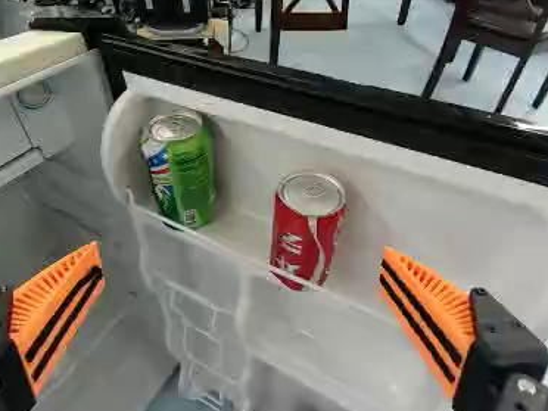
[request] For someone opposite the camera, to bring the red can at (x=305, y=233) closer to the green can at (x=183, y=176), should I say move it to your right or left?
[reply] right
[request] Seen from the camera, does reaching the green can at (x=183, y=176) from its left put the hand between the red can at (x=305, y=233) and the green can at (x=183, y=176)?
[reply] no
